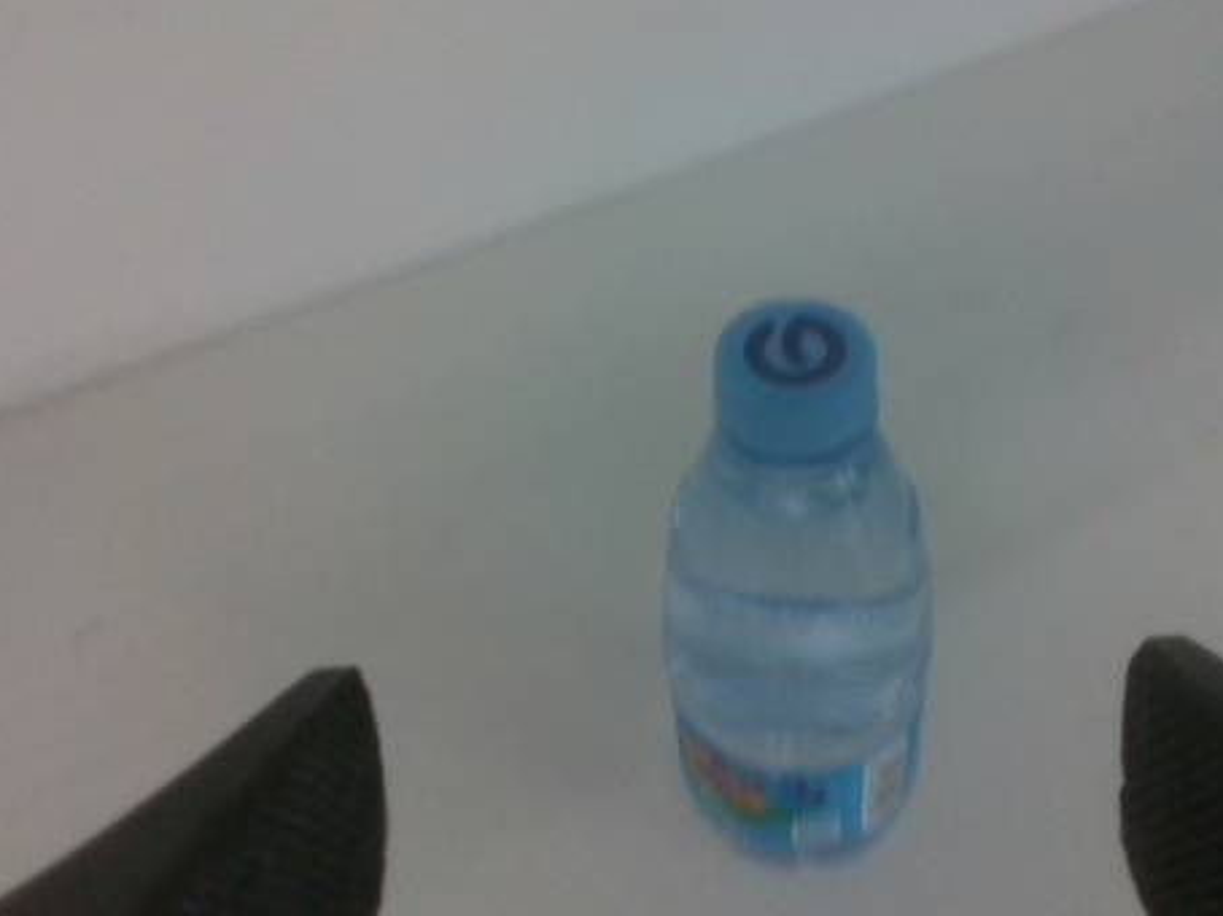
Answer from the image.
Panning which way, right or left, would carry the bottle at pixel (796, 596) out of view before it ever reaches the centre?
=> Left.
Cropping away the half of the image with the bottle at pixel (796, 596), which half would be kept, left or right?
=> Left.
If a waterline drawn on the image rose steadily from its bottom edge, which of the bottle at pixel (796, 596) or the blue cap at pixel (796, 354) would it reach last?
=> The blue cap.
